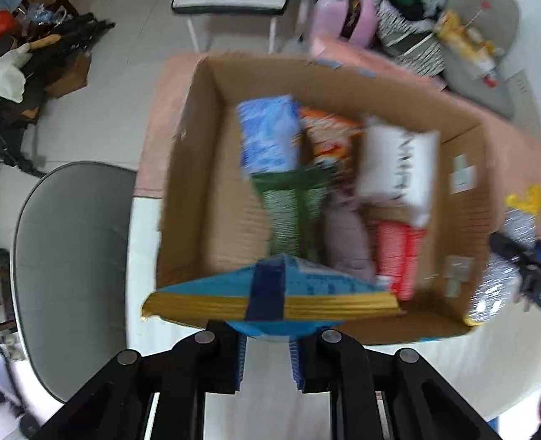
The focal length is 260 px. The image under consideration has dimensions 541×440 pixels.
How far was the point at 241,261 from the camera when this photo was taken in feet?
0.960

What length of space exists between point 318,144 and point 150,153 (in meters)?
0.218

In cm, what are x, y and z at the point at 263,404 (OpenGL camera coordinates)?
(-0.9, -26.0, -29.1)

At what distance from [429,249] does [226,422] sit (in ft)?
1.263

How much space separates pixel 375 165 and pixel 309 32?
0.813 metres

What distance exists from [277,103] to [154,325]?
31.2 cm

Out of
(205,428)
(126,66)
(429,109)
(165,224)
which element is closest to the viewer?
(165,224)

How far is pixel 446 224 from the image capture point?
0.932ft

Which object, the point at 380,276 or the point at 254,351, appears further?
the point at 254,351

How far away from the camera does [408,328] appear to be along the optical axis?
218 millimetres

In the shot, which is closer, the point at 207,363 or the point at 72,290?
the point at 207,363

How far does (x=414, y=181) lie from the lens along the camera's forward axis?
0.795 ft

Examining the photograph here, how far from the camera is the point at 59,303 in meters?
0.222

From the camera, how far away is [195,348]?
0.069 m

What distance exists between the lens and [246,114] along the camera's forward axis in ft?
0.850

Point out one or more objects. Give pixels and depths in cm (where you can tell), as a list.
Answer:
- box (197, 196): 26.9 cm
- blue packet (275, 292)

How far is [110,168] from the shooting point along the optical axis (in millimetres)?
307

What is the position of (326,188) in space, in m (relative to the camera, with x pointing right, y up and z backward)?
(0.055, 0.031, -0.244)
